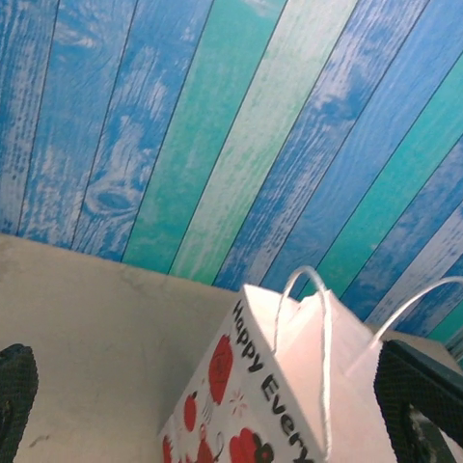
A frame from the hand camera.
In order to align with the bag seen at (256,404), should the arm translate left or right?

Right, I think.

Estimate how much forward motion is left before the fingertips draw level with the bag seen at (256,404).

0.125 meters ahead.

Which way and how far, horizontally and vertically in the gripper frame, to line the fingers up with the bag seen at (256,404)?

Move the gripper 0.039 meters right and 0.174 meters down.

